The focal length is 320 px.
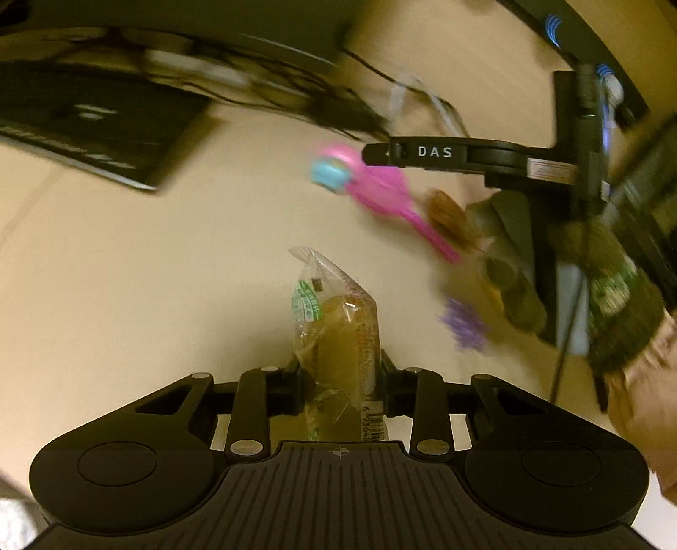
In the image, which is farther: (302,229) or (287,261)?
(302,229)

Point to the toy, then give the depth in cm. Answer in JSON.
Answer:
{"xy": [330, 169], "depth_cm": 30.9}

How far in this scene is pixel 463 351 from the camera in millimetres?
282

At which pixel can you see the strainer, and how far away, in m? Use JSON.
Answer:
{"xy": [393, 198], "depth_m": 0.337}

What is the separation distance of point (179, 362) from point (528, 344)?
1.215ft

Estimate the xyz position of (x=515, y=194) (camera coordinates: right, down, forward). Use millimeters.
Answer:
(110, -54, 172)

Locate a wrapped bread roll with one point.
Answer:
(338, 334)

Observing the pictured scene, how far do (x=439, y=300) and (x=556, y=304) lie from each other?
0.145 metres

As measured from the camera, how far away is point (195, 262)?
0.217 meters

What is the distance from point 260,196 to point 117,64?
14.24 inches

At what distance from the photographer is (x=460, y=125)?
0.464 meters

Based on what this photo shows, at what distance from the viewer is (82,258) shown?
17.6cm

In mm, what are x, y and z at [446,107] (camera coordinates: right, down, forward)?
(176, -283, 444)

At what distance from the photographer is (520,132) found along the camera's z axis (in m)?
0.452

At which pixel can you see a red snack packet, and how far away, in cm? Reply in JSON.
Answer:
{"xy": [448, 215], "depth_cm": 37.3}

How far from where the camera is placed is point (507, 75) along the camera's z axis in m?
0.379

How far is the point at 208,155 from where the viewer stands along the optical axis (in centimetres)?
28.4

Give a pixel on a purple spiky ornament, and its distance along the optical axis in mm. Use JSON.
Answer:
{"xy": [463, 323], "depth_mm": 303}

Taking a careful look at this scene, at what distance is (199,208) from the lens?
0.245m

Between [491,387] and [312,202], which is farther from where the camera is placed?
[312,202]

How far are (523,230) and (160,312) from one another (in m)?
0.239

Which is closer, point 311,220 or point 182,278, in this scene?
point 182,278
